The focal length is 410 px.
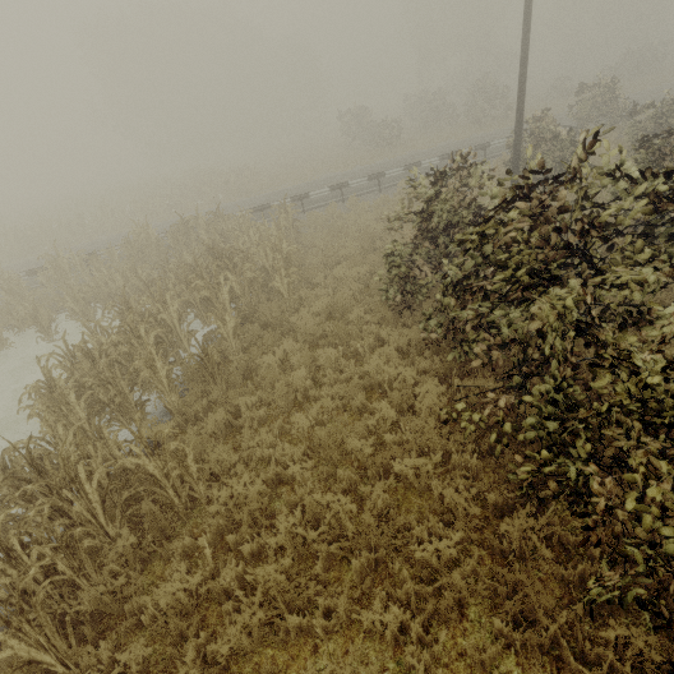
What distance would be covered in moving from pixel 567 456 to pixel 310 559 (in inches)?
128

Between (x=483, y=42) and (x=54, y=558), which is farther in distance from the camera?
(x=483, y=42)

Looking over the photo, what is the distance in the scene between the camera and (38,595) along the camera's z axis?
159 inches

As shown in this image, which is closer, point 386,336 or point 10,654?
point 10,654

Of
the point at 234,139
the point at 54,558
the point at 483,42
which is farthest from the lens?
the point at 234,139

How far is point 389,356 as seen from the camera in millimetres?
7887

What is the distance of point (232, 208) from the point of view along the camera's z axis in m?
23.2

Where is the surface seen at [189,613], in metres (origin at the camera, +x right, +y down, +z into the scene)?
(-1.62, 3.02, 4.51)

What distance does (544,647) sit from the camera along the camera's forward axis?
3918mm

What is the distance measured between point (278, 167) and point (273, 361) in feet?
103

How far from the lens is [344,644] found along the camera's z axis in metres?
4.36

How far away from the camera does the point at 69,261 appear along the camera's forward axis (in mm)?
16187

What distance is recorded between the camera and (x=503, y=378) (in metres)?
6.45

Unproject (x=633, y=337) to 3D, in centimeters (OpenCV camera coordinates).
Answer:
(267, 0, 376)

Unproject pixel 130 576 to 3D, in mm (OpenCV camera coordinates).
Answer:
(-2662, 3079, 5283)

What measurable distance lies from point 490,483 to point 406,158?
2431 centimetres

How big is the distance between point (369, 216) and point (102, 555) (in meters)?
14.1

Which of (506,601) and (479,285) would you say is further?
(479,285)

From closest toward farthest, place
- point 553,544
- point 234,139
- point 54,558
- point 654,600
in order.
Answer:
1. point 654,600
2. point 54,558
3. point 553,544
4. point 234,139

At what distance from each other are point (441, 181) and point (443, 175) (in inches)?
34.5
